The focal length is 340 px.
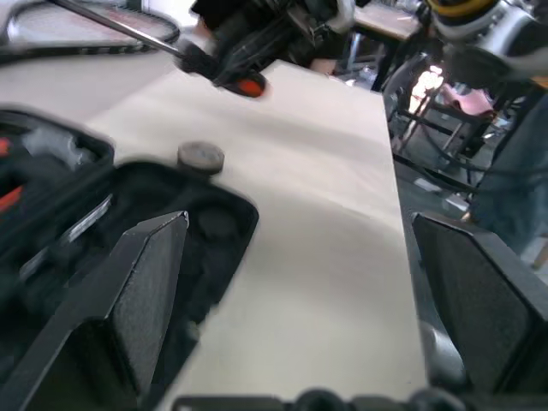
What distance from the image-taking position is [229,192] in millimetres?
311

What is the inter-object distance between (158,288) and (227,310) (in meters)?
0.169

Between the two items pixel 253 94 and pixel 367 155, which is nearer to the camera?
pixel 253 94

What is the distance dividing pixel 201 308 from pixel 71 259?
0.307 feet

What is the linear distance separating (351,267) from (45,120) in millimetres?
320

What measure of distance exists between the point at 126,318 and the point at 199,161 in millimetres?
307

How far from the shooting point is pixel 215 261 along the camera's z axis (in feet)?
0.830

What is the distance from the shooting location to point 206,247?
0.858 ft

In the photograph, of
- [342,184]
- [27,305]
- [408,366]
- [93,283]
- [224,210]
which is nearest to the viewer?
[93,283]

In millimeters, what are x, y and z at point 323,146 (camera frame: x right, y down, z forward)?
(69, -84, 472)

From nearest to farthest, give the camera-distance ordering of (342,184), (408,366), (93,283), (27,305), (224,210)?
(93,283) < (27,305) < (408,366) < (224,210) < (342,184)

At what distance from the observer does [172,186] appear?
0.309 metres

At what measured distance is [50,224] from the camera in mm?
235

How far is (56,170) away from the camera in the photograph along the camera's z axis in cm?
27.9

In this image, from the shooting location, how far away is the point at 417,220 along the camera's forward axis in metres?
0.102

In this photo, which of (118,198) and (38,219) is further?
(118,198)

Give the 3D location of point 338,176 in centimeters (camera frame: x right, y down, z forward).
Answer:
(8.0, -3.7, 42.0)

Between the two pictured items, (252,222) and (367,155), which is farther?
(367,155)

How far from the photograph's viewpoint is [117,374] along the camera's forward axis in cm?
6.4

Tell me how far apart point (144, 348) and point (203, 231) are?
20.5 centimetres

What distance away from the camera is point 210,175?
1.166 feet

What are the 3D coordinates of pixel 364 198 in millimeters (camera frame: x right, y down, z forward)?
(105, -10, 395)

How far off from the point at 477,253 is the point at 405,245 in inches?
11.31
